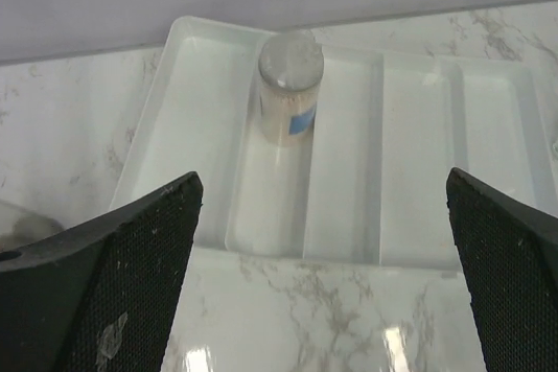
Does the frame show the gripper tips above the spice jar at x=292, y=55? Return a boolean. false
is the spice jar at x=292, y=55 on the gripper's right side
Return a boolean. false
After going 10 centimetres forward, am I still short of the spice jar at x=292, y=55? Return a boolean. true
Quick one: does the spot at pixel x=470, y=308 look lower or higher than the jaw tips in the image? lower
